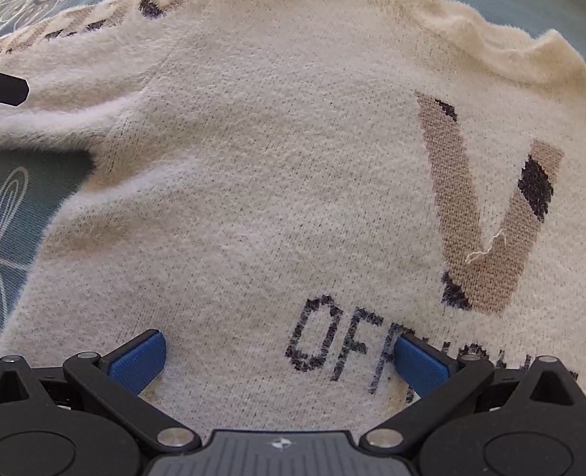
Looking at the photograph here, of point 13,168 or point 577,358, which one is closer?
point 577,358

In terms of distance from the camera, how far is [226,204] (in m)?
0.169

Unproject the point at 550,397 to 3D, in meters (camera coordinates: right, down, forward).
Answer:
(0.067, 0.040, 0.067)

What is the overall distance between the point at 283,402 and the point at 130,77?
203mm

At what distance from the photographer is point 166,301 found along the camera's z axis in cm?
14.9

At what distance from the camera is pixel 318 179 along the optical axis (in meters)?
0.173

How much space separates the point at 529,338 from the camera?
0.142 meters

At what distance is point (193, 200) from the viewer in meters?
0.168

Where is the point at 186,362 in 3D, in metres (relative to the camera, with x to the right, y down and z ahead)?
(-0.045, 0.052, 0.139)

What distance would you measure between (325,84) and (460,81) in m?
0.095

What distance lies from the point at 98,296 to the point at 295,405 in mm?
103

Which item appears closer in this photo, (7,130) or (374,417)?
(374,417)

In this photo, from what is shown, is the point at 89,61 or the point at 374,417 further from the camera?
the point at 89,61

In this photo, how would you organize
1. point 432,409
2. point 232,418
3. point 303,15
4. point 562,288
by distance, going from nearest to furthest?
1. point 432,409
2. point 232,418
3. point 562,288
4. point 303,15

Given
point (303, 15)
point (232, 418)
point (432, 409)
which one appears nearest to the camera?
point (432, 409)

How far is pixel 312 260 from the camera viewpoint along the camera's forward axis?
0.513ft

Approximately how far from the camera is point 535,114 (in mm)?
196

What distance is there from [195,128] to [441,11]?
0.725 feet

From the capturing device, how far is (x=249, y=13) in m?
0.219

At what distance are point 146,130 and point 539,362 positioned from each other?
0.200 m

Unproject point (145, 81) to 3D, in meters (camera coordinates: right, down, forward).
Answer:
(-0.088, -0.096, 0.188)

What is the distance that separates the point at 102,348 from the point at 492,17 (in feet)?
1.323

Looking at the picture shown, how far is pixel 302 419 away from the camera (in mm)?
131
